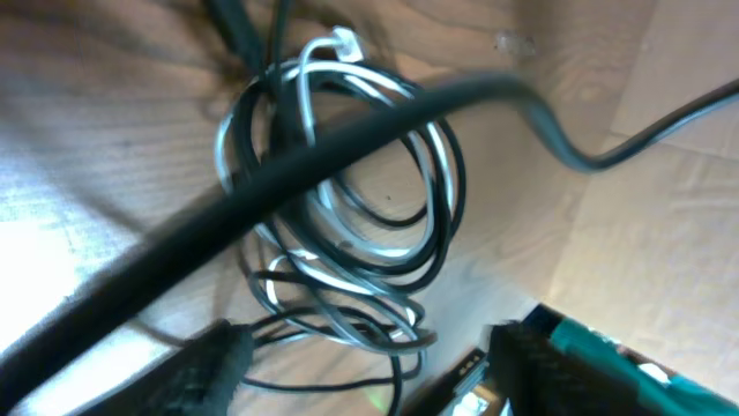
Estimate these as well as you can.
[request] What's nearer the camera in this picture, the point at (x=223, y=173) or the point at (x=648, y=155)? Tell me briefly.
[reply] Closer: the point at (x=223, y=173)
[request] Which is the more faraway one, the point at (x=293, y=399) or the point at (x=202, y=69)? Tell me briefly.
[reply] Looks like the point at (x=293, y=399).
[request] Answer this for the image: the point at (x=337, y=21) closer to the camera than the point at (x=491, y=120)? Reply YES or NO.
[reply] YES
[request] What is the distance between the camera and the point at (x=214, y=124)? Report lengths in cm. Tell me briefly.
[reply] Looks like 15.6 centimeters.
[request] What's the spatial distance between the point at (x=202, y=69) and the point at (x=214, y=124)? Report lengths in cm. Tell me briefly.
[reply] They're about 2.2 centimeters apart.
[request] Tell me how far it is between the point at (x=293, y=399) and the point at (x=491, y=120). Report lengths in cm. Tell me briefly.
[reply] approx 28.4 centimeters
